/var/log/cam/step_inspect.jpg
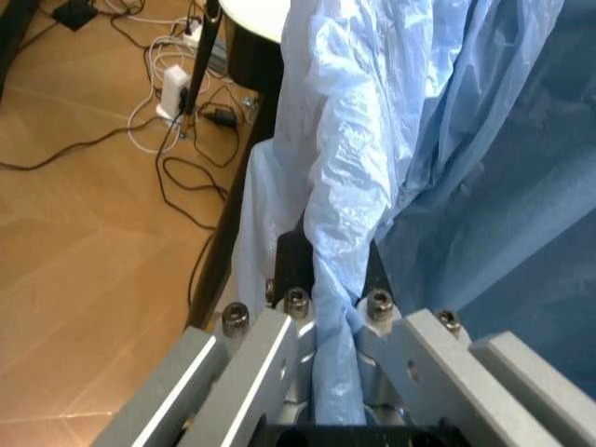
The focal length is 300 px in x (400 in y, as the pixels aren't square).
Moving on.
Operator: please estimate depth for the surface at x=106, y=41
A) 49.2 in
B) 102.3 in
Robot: A
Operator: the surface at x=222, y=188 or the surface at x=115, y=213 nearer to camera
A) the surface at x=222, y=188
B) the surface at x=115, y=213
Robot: B
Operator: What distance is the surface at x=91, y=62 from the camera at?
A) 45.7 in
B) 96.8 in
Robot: A
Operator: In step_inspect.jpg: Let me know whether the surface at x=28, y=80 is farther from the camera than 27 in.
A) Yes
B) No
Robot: A
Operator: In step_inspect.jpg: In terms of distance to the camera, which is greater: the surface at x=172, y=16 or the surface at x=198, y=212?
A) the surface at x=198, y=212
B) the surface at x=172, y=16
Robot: B
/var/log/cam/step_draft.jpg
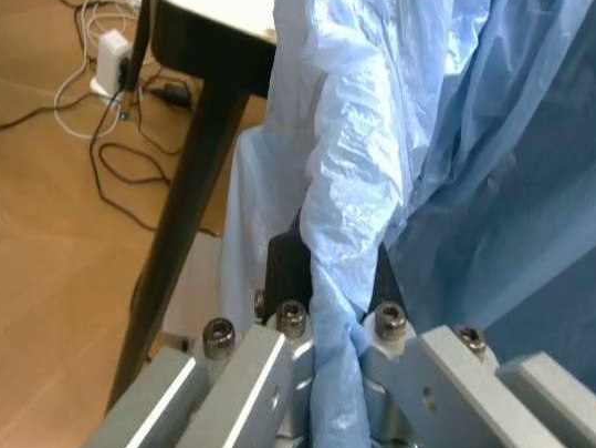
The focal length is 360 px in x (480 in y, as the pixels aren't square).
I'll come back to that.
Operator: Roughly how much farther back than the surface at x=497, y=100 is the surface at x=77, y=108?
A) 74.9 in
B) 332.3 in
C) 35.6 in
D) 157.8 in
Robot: C
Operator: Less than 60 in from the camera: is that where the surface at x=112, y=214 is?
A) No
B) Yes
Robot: B
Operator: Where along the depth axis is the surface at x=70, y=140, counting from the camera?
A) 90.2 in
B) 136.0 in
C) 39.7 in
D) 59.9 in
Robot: C
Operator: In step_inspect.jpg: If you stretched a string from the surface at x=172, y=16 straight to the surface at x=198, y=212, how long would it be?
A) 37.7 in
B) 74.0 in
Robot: A
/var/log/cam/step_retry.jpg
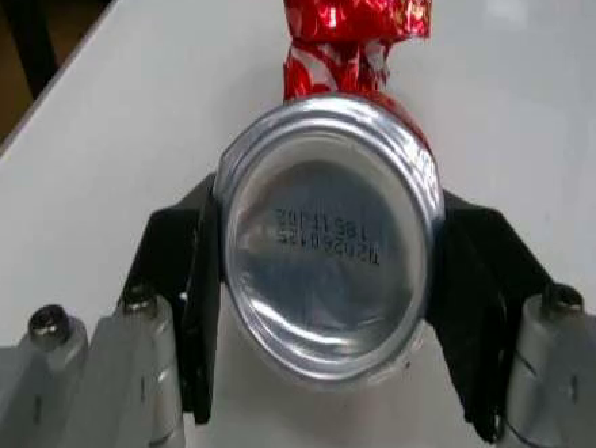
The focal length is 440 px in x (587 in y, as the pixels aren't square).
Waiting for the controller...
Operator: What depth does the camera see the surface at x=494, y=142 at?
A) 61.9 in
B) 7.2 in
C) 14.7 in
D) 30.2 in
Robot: B
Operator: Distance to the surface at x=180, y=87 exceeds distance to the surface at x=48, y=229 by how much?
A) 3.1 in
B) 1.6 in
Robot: B
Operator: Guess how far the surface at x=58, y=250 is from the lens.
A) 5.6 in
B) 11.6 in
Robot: A
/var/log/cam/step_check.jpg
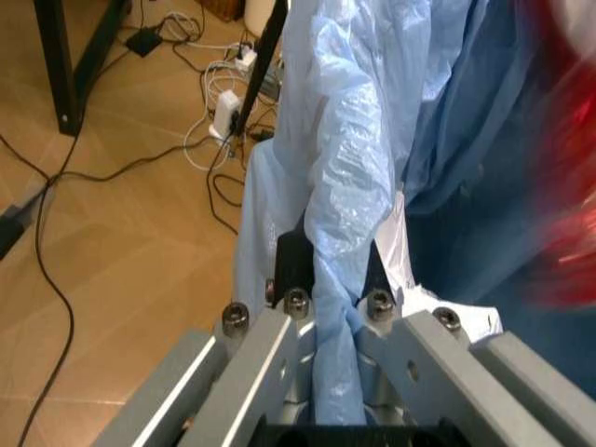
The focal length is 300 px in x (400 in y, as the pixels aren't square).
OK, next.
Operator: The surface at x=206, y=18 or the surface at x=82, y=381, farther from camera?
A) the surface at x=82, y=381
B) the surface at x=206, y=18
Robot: B
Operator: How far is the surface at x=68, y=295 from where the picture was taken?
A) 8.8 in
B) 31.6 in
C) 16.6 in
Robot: B
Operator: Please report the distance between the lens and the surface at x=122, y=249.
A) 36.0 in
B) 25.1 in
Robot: A
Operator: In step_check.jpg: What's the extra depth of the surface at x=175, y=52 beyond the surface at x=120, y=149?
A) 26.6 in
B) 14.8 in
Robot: B
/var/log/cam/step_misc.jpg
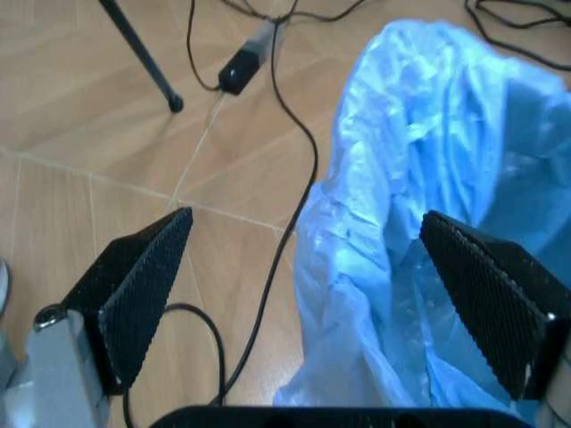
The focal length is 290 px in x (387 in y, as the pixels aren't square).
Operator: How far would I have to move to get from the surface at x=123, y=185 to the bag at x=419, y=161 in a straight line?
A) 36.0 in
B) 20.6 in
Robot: B
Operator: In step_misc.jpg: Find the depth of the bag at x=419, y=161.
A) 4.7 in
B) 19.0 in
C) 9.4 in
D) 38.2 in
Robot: C
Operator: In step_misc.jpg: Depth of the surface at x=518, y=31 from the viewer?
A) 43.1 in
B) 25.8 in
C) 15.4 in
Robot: B
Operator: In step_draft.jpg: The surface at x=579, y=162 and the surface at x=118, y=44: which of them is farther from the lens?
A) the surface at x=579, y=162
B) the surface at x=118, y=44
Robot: B
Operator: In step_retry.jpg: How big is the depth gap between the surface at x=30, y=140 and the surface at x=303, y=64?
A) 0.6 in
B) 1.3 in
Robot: B
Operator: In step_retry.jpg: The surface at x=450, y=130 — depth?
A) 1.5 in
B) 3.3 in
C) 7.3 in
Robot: C
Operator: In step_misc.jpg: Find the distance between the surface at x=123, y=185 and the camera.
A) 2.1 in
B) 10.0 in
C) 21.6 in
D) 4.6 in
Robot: C
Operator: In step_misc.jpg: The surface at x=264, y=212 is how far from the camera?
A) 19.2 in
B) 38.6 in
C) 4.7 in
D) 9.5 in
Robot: A
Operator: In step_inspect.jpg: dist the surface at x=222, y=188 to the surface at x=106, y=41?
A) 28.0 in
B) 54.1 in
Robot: A
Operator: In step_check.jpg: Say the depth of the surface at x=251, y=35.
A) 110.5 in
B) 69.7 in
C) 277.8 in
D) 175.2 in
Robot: B
